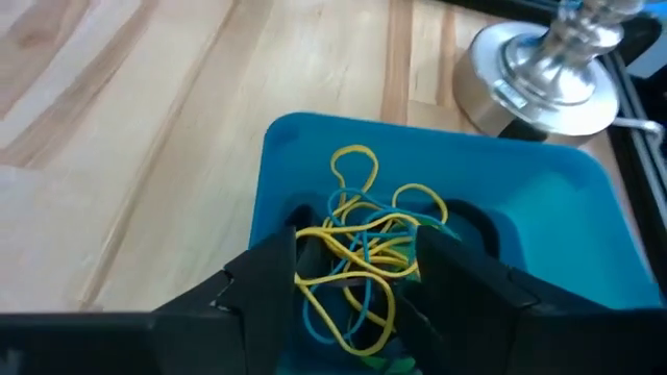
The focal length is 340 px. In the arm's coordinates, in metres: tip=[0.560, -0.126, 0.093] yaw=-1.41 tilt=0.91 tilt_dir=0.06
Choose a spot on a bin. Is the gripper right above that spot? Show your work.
Bin: at (542, 240)
Going straight down, the gripper lands at: (331, 300)
Error right in the picture ≈ 0.135 m
Error up in the picture ≈ 0.042 m
Picture right, in the arm's axes = (cos(yaw), sin(yaw)) = (cos(-1.41), sin(-1.41)) = (0.160, -0.987)
Picture up, in the arm's axes = (-sin(yaw), cos(yaw)) = (0.987, 0.160)
Move = error right × picture right + error up × picture up = 0.135 × (0.160, -0.987) + 0.042 × (0.987, 0.160) = (0.063, -0.127) m
Goal = tip + move = (0.560, -0.126) + (0.063, -0.127) = (0.623, -0.253) m
Distance to move = √(0.063² + (-0.127)²) = 0.142 m
Lined up (within 0.02 m)? 0.142 ≥ 0.02, so no
